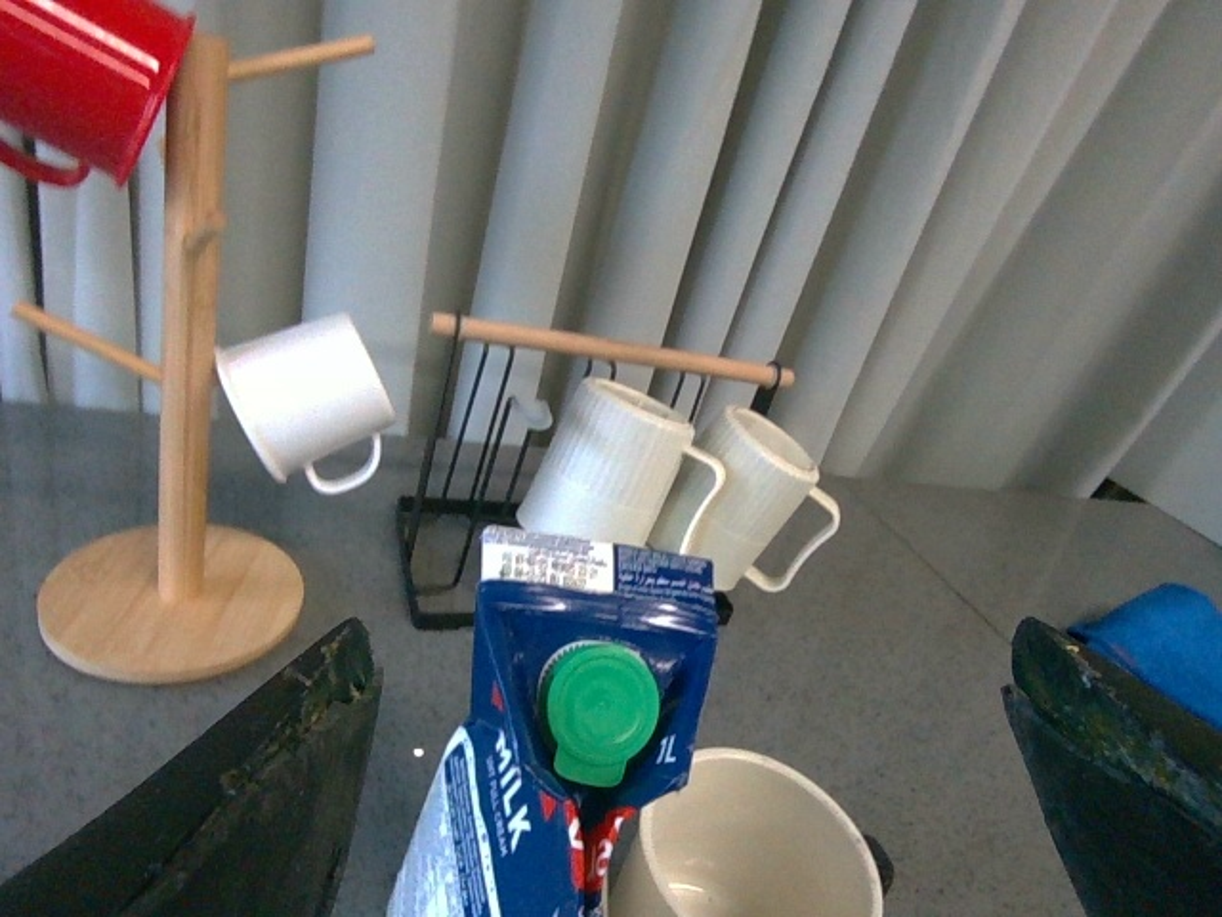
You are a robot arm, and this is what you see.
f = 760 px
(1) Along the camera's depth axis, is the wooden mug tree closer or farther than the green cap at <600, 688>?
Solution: farther
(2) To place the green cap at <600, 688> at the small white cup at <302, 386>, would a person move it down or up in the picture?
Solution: up
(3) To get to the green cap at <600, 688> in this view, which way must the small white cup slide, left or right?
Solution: right
